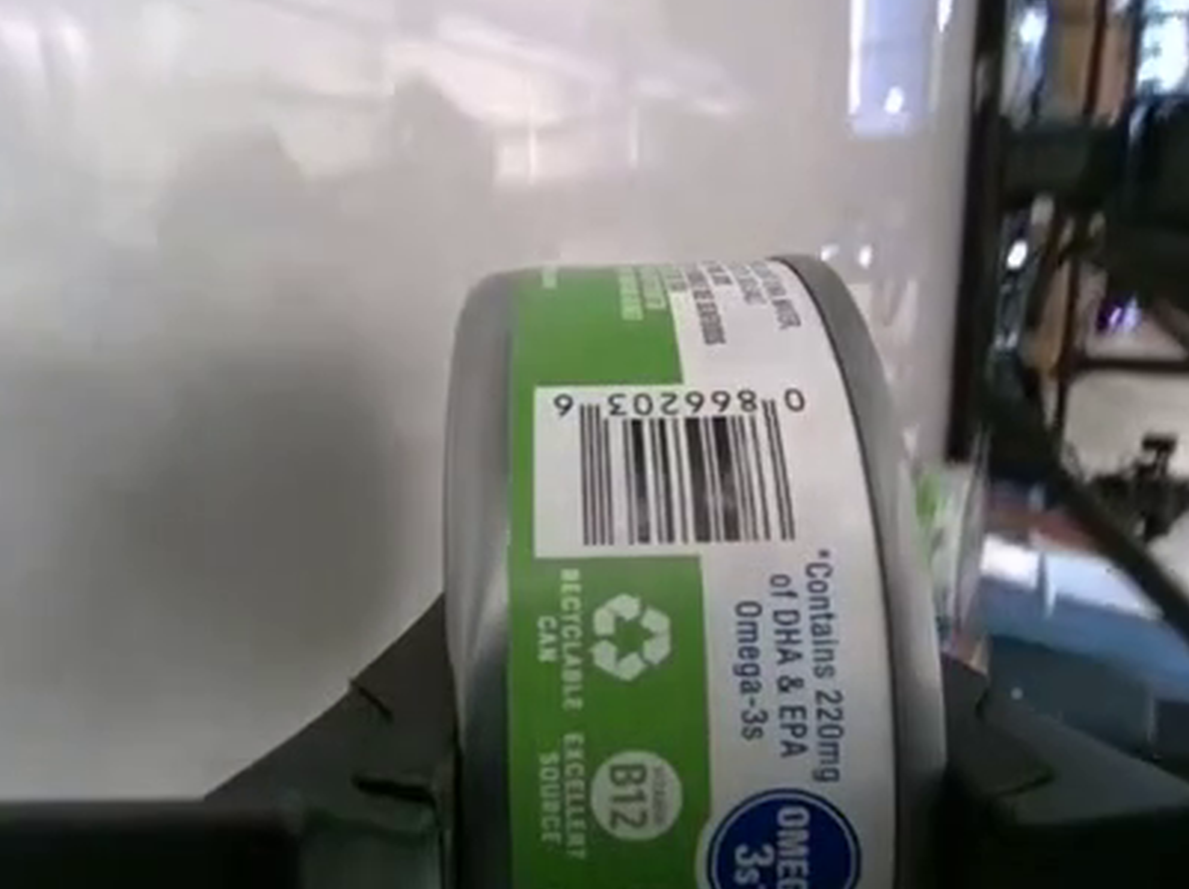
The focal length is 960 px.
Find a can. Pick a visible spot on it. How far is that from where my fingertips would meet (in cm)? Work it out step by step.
Where the fingertips would meet: at (634, 616), depth ≈ 11.0 cm
Can: at (674, 617), depth ≈ 6.3 cm
Forward = object depth − fingertip depth = 6.3 − 11.0 = -4.7 cm
Right of the fingertips ≈ -0.2 cm
Down from the fingertips ≈ -0.8 cm
Total distance = √(forward² + right² + down²) = √((-4.7)² + (-0.2)² + (-0.8)²) = 4.8 cm
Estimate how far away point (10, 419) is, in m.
0.082
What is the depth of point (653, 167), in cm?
18.2
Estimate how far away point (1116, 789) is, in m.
0.057
